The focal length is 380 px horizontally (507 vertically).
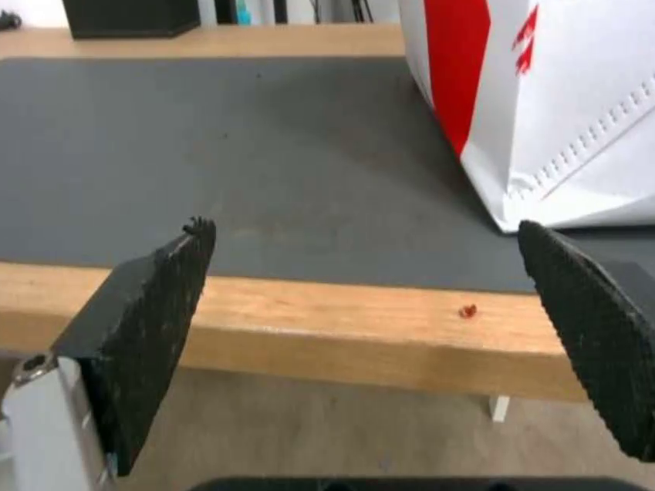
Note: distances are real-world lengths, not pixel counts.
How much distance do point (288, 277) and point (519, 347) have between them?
4.68 inches

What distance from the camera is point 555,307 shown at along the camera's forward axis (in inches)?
4.12

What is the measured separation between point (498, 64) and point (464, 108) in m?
0.03

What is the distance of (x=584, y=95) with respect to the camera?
0.630ft

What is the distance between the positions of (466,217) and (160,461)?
1.00 meters

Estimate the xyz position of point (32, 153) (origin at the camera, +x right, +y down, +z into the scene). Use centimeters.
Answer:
(-26.5, -6.3, 34.4)

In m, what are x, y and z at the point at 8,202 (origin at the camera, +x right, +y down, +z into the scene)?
(-0.235, -0.024, 0.285)

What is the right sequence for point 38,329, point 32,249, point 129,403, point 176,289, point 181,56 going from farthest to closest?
point 181,56 → point 32,249 → point 38,329 → point 176,289 → point 129,403

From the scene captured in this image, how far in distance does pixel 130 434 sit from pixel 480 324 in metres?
0.15

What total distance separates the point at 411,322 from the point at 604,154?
13.6 centimetres

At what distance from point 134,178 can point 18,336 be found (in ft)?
0.40

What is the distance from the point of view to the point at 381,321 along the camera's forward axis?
184mm

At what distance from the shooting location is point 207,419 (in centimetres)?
105.5

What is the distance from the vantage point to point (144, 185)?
0.957 feet

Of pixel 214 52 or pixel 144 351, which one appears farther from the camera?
pixel 214 52

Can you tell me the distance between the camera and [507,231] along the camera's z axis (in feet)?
0.75

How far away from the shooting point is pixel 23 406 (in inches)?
2.65

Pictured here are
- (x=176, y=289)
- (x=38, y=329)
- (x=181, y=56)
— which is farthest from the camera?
(x=181, y=56)

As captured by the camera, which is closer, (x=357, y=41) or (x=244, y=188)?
(x=244, y=188)

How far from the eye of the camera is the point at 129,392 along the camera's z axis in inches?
3.22

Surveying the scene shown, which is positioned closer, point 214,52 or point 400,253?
point 400,253

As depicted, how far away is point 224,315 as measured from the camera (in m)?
0.19

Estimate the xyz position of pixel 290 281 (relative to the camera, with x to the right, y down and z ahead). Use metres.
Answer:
(-0.020, 0.015, 0.208)
